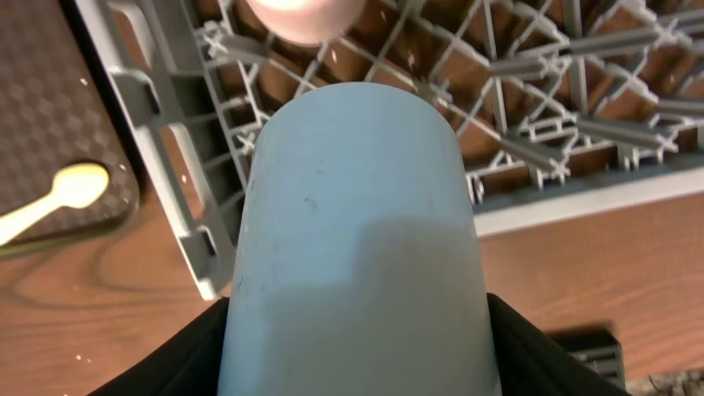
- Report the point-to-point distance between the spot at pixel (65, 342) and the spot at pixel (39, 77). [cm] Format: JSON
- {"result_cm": 27.0}
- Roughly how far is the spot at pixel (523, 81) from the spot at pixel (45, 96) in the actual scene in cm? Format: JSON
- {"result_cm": 37.4}
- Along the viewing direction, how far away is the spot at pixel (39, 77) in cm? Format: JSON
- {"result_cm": 28.6}
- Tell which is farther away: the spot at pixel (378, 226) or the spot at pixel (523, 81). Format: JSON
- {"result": "spot at pixel (523, 81)"}
